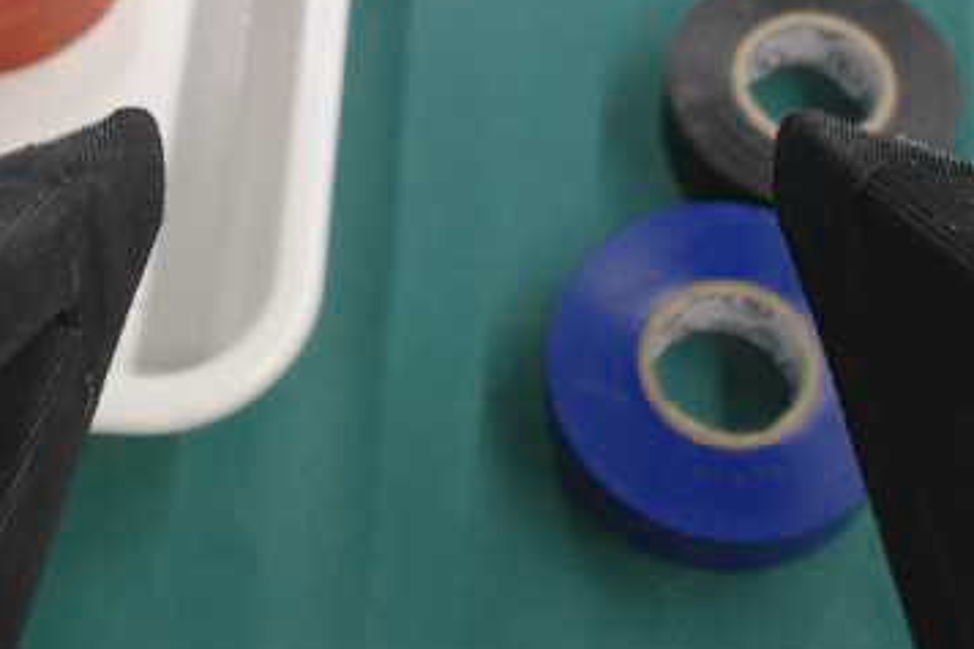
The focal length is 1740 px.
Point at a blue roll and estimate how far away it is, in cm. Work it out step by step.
Position in the image: (707, 497)
Edges: (636, 223), (742, 564)
Size in the image = √((742 - 636)² + (564 - 223)²) = 357 px
True size ≈ 7.4 cm
Distance = focal length × true size / size in the image = 1740 × 7.4 / 357 = 36.1 cm
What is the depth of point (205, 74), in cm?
41.6
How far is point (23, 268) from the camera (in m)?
0.128
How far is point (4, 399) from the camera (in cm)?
13.8
